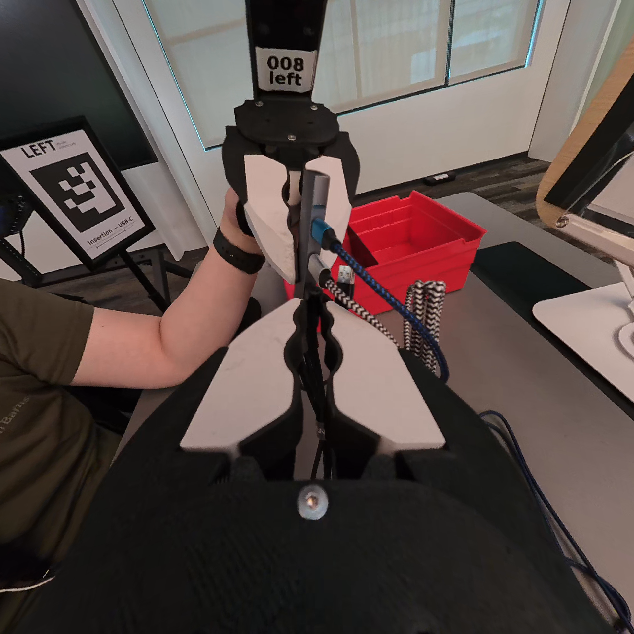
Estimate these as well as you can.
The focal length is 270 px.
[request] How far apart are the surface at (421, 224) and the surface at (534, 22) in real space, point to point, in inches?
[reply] 125.8in
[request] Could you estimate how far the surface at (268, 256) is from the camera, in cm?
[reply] 15.6cm
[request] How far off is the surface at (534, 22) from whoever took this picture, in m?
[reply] 2.176m
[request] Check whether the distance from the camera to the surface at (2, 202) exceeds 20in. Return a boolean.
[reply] True
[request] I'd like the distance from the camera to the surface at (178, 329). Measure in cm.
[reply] 34.9cm
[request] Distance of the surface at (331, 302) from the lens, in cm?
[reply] 12.3cm
